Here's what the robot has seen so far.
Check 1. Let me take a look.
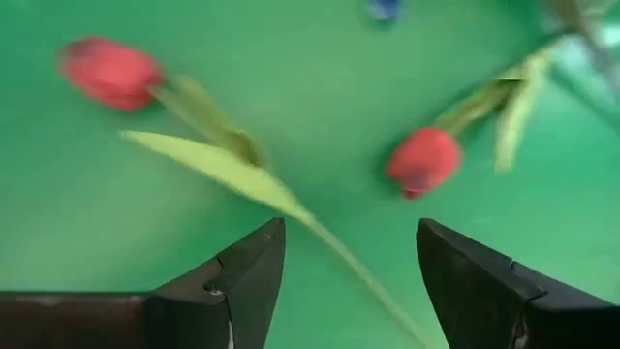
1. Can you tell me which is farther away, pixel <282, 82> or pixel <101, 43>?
pixel <282, 82>
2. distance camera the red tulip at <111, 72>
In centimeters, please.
15.7 centimeters
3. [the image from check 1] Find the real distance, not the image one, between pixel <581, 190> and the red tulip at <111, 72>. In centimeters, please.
33.5 centimeters
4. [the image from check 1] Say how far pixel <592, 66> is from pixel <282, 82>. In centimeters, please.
25.1 centimeters
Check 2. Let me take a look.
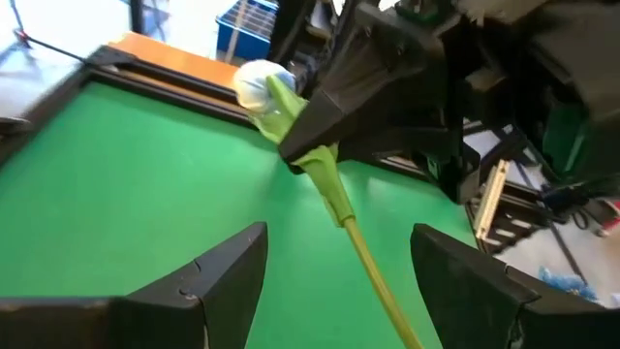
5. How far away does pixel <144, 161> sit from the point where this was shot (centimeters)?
44.6 centimeters
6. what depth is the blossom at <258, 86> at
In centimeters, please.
17.1 centimeters
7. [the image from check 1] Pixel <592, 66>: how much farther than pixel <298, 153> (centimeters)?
4.9 centimeters
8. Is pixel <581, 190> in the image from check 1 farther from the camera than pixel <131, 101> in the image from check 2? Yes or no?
no
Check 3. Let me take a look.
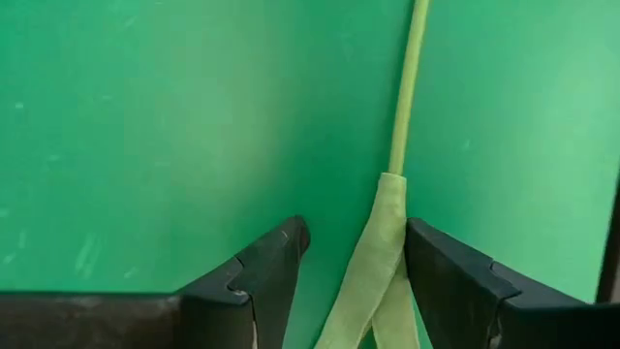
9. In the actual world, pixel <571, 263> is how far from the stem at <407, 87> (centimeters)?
8.5 centimeters
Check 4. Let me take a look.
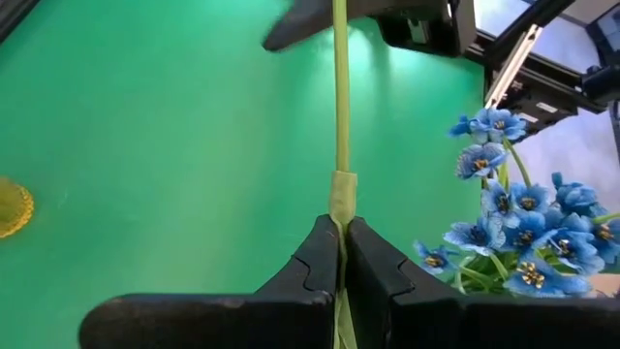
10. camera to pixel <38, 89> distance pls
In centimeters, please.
39.2 centimeters
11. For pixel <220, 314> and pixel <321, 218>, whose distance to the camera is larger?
pixel <321, 218>
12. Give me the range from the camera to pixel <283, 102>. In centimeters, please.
47.4 centimeters
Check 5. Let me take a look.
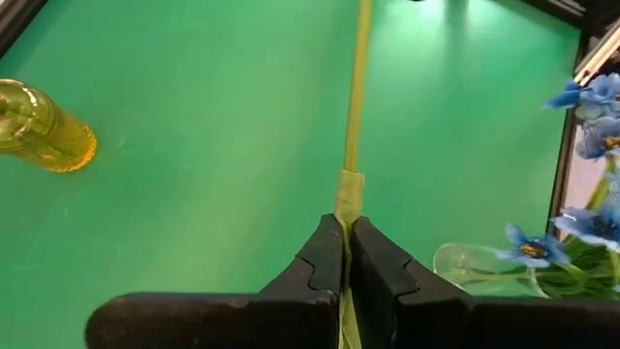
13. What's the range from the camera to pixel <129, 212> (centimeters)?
34.6 centimeters
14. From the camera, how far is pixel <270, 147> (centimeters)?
39.0 centimeters
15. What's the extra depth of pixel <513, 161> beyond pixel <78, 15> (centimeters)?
6.3 centimeters
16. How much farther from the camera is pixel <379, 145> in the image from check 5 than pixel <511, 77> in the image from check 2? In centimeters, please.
28.1 centimeters
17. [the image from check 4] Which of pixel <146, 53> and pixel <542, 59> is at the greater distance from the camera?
pixel <542, 59>
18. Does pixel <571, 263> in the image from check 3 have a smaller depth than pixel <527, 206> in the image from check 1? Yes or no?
yes
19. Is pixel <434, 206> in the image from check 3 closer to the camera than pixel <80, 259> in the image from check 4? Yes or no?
yes
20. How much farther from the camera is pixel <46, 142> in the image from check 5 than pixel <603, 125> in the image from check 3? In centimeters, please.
17.9 centimeters
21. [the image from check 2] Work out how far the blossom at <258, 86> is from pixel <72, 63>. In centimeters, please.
50.5 centimeters
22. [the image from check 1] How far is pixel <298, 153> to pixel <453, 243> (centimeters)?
13.1 centimeters
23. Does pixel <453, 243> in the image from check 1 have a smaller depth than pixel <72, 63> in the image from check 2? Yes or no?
yes
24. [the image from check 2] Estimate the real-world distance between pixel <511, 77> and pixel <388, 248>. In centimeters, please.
39.2 centimeters
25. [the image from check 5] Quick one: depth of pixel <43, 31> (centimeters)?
37.3 centimeters
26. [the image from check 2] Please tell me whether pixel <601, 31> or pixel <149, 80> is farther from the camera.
pixel <149, 80>
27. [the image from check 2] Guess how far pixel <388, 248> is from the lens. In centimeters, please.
49.4 centimeters
